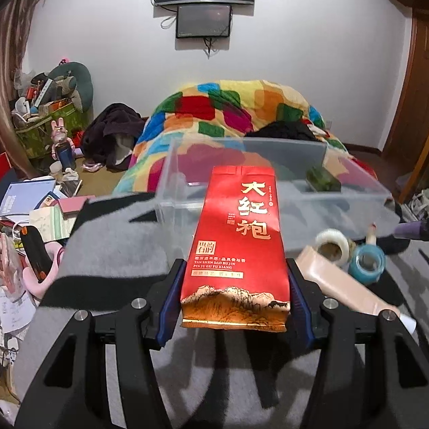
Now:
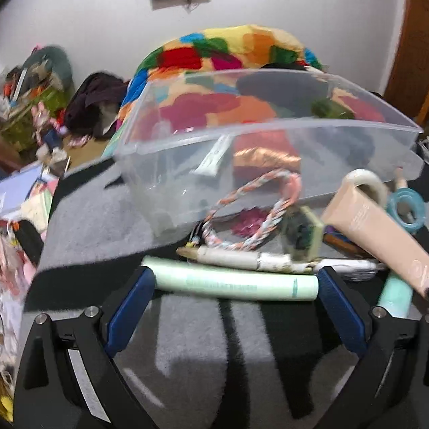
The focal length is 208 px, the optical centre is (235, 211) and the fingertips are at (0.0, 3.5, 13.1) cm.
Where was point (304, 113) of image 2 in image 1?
[299, 174]
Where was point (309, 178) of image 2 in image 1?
[292, 232]
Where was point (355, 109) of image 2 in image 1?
[341, 178]
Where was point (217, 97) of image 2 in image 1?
[225, 152]
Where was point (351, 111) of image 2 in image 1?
[338, 179]
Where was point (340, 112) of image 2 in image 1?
[328, 180]
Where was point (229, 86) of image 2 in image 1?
[237, 141]
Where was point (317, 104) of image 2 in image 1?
[311, 169]
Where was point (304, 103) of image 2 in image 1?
[301, 165]
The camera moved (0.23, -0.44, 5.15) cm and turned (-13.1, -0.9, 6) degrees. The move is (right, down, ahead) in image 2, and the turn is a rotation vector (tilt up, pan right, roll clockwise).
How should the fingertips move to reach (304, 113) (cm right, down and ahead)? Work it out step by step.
Match in image 1: (299, 174)
Lens distortion: too large to triangulate
Depth ≈ 26.4 cm
Right of the camera ≈ 9.8 cm
Down from the camera ≈ -14.1 cm
From the fingertips = (right, down, depth) - fingertips = (9.8, -14.1, 26.4) - (0.0, 3.5, 13.1) = (9.8, -17.6, 13.3) cm
Between the fingers? no
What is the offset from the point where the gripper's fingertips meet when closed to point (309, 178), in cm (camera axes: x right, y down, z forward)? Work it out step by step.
Match in image 1: (292, 232)
Lens distortion: too large to triangulate
Depth ≈ 15.0 cm
Right of the camera ≈ 5.6 cm
Down from the camera ≈ -2.5 cm
From the fingertips = (right, down, depth) - fingertips = (5.6, -2.5, 15.0) - (0.0, 3.5, 13.1) = (5.6, -6.0, 1.9) cm
Between the fingers? no
